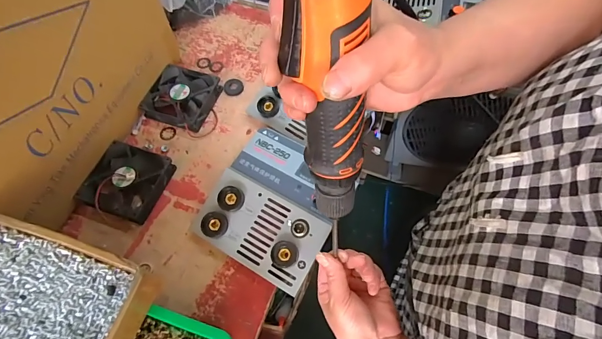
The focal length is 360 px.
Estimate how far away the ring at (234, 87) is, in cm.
56.7
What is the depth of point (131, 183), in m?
0.462
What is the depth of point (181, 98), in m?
0.530
